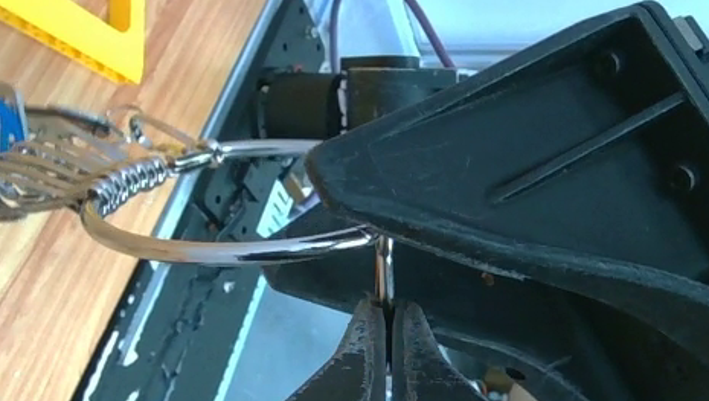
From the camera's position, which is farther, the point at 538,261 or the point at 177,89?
the point at 177,89

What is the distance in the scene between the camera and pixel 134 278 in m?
0.397

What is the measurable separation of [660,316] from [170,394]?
14.14 inches

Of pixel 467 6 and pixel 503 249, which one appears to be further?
pixel 467 6

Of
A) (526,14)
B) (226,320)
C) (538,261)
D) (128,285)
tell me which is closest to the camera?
(538,261)

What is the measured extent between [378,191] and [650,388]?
103 mm

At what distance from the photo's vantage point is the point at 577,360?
174 mm

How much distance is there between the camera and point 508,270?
4.99 inches

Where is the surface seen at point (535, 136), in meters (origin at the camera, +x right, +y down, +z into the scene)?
(0.038, -0.013, 0.136)

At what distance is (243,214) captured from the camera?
1.560ft

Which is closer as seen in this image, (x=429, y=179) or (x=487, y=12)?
(x=429, y=179)

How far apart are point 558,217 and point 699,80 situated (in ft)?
0.144

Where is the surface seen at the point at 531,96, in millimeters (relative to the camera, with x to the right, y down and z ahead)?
(38, -22, 139)

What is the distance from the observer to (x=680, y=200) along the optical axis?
138 millimetres

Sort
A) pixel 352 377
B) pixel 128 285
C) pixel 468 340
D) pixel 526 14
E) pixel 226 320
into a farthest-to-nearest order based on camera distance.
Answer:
pixel 526 14
pixel 226 320
pixel 128 285
pixel 468 340
pixel 352 377

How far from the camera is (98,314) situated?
36.8 cm

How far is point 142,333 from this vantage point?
40.3 centimetres

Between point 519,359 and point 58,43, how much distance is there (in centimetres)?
26.4

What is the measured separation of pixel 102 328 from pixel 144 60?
0.154 meters

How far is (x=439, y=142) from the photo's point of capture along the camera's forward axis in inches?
5.13

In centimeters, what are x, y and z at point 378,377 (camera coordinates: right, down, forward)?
(0.4, 2.6, 9.6)

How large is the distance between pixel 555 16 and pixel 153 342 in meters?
0.571

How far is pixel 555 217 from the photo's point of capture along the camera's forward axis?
13.1 centimetres
